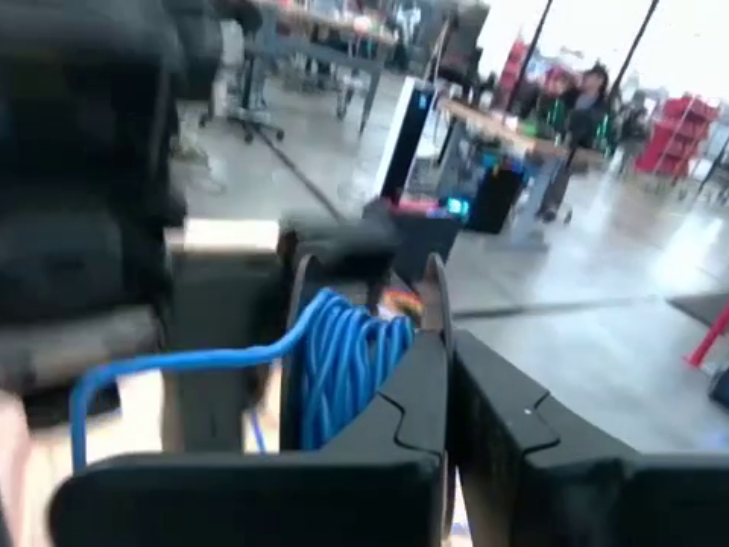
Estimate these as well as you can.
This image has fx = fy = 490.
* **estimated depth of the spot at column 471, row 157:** 11 ft
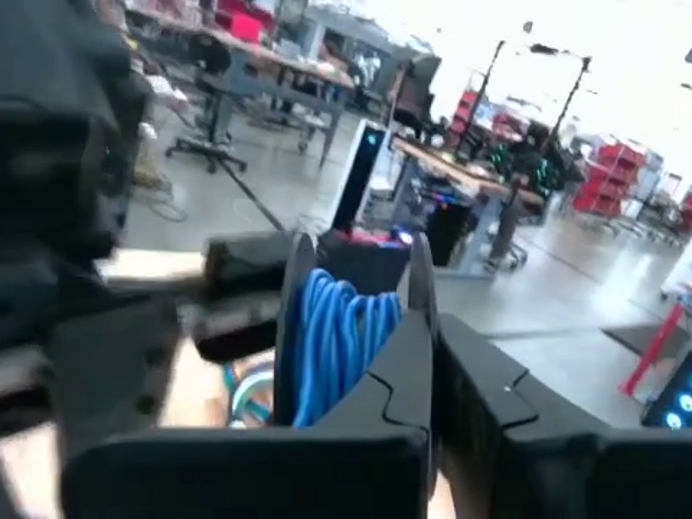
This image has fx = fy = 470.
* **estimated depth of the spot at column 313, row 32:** 16 ft
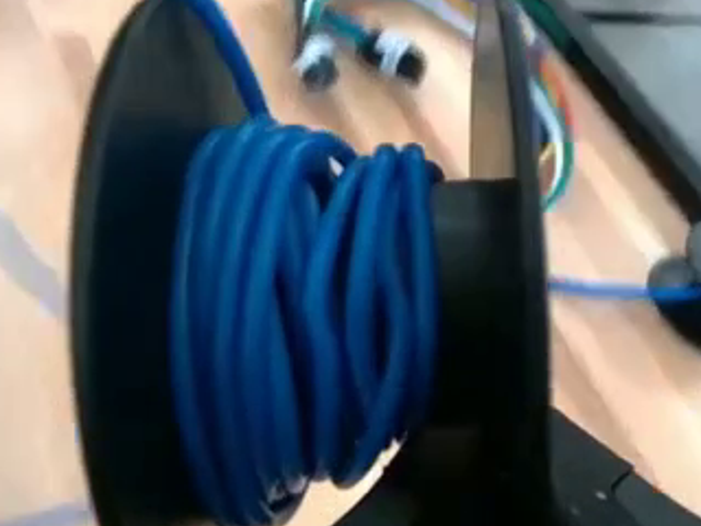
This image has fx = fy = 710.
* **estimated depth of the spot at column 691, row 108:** 7 ft
